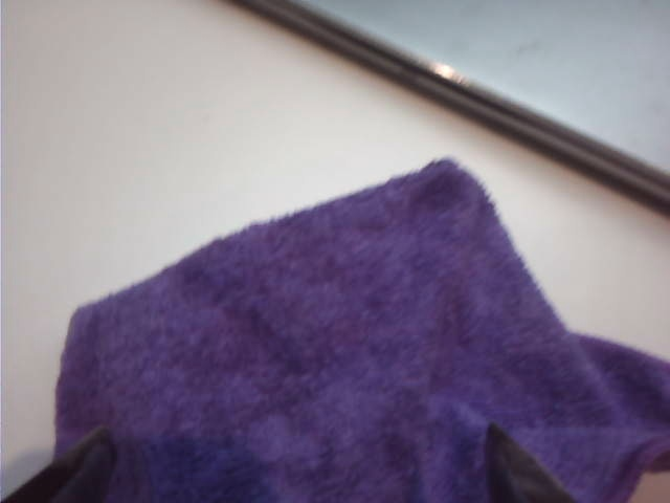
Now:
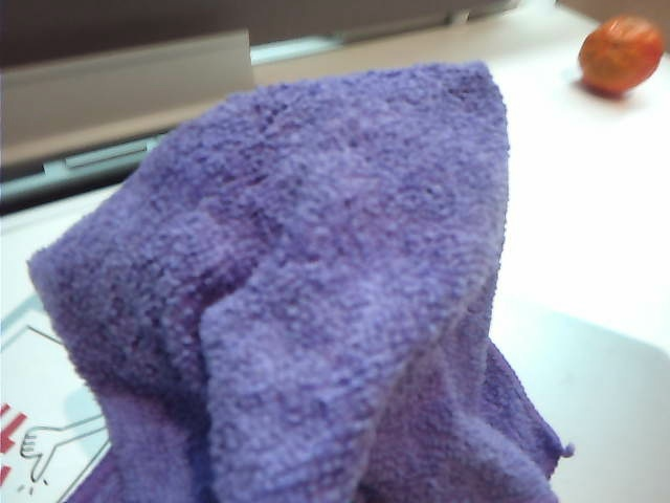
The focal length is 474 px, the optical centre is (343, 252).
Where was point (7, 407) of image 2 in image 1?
out of view
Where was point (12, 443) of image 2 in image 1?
out of view
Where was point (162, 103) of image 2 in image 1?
out of view
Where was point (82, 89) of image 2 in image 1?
out of view
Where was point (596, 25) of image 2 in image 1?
out of view
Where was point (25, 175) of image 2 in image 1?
out of view
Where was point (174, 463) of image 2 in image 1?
out of view
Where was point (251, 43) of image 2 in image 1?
out of view
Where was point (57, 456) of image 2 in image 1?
out of view
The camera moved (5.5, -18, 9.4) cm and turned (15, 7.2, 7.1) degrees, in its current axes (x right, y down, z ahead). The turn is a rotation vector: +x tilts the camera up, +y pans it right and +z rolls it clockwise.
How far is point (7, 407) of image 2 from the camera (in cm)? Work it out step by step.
In image 1: out of view, so can't triangulate
Depth ≈ 21.1 cm
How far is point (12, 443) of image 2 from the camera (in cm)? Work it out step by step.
In image 1: out of view, so can't triangulate
Depth ≈ 20.0 cm
